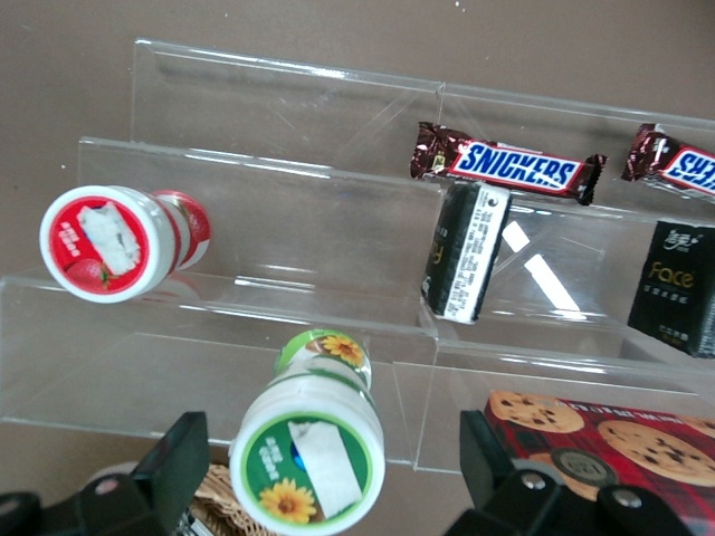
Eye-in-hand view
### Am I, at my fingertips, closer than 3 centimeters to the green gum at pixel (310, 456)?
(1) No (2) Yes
(2)

